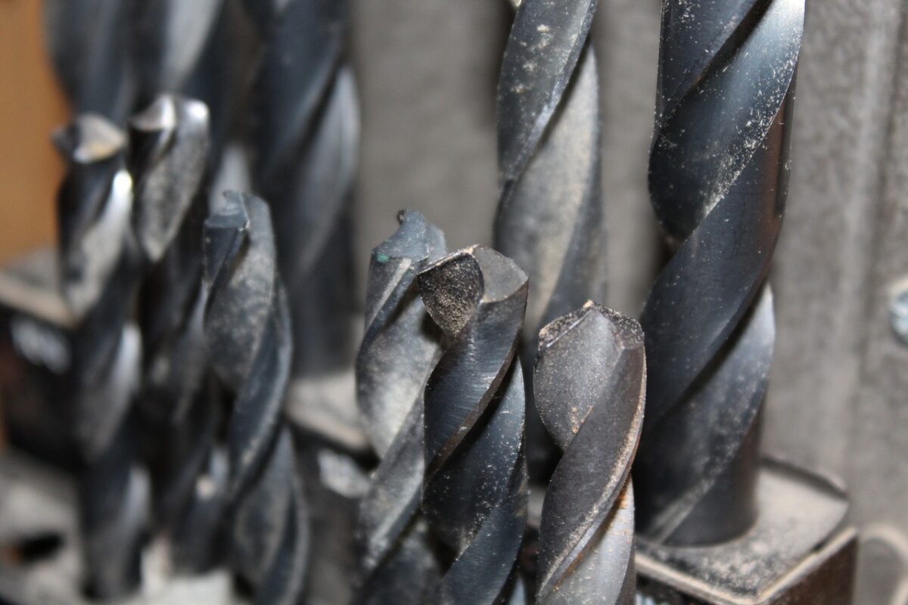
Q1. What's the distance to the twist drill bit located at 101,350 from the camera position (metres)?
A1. In camera coordinates, the twist drill bit located at 101,350 has a depth of 0.190 metres.

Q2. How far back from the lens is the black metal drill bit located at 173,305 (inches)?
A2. In this image, the depth of the black metal drill bit located at 173,305 is roughly 7.0 inches.

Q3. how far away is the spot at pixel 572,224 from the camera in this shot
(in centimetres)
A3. Relative to the camera, the spot at pixel 572,224 sits at a depth of 16.4 centimetres.

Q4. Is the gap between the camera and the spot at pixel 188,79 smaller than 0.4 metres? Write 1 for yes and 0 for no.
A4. 1

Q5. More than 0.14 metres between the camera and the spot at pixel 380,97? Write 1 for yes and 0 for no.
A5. 1

